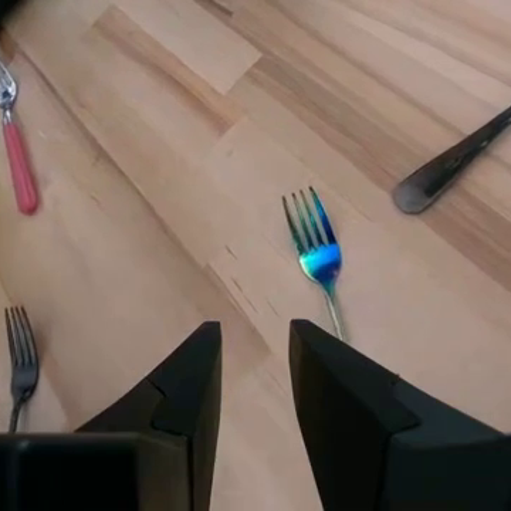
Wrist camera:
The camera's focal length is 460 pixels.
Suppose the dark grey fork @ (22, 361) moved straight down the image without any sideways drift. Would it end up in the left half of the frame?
Yes

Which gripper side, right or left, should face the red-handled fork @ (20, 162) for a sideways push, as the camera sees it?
Left

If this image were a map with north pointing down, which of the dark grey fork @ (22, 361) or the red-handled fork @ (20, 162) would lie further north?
The dark grey fork

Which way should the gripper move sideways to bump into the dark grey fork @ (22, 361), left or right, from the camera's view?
Left

